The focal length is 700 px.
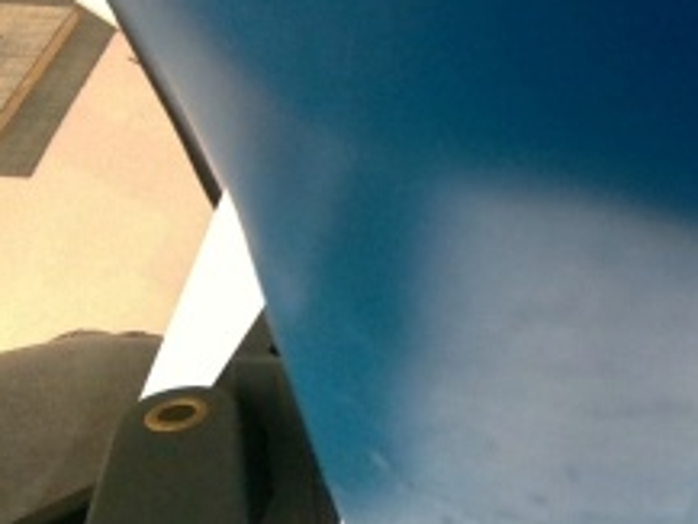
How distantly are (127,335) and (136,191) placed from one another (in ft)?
2.834

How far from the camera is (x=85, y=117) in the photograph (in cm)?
142.5

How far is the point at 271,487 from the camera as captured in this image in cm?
8.4

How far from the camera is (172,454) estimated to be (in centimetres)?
7.1

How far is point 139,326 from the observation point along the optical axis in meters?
1.135

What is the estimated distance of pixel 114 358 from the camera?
0.457 meters

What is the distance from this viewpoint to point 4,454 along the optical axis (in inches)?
16.06

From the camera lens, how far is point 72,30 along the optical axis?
1.597 m

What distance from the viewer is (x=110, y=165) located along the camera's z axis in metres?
1.343

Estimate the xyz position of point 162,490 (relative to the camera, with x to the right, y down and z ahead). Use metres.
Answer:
(-0.016, 0.020, 0.066)

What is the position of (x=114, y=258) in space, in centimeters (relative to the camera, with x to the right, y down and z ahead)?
(-37.7, -0.6, 121.8)

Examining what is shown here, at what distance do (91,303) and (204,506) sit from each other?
3.832 ft

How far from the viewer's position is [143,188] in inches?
51.39

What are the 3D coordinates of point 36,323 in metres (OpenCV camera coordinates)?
(-0.468, 0.093, 1.153)
